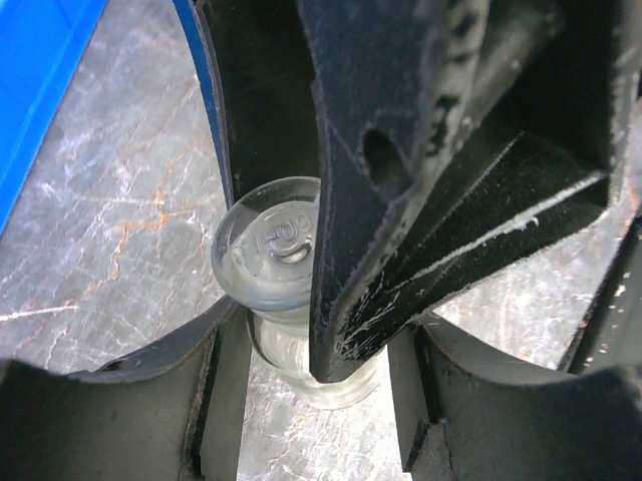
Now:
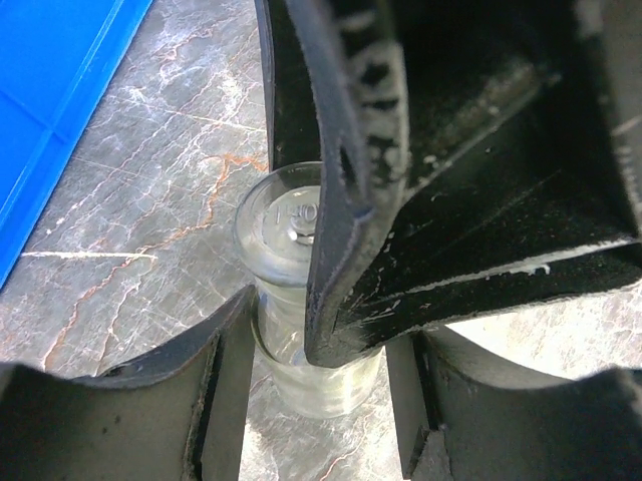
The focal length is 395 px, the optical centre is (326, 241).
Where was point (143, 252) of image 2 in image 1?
[67, 304]
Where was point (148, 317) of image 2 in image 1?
[77, 352]
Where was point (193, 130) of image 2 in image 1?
[96, 209]
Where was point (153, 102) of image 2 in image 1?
[62, 193]
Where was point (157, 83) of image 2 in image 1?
[64, 178]
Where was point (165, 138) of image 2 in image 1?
[74, 218]
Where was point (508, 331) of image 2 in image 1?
hidden
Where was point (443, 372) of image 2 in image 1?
on the gripper
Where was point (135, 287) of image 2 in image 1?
[63, 332]
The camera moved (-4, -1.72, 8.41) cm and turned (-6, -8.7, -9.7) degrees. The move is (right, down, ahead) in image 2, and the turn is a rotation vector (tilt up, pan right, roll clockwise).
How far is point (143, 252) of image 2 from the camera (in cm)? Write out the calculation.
In image 1: (67, 304)
Lens distortion: small
Without the rotation = (67, 304) rotated by (6, 8.7, 9.7) degrees = (144, 223)
Shift in y = 223 - 252 = -29 px
Pixels from centre = 223 - 241 = -18 px
Depth = (focal length × move down - pixels from centre × move ahead) / shift = (395 × (-1.72) - (-18) × 8.41) / (-29) = (-679.4 - (-151.38)) / (-29) = -528.02 / (-29) = 18.2 cm
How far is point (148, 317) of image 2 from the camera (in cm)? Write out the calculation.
In image 1: (77, 352)
Lens distortion: small
Without the rotation = (77, 352) rotated by (6, 8.7, 9.7) degrees = (147, 267)
Shift in y = 267 - 317 = -50 px
Pixels from centre = 267 - 241 = 26 px
Depth = (focal length × move down - pixels from centre × move ahead) / shift = (395 × (-1.72) - 26 × 8.41) / (-50) = (-679.4 - 218.66) / (-50) = -898.06 / (-50) = 18.0 cm
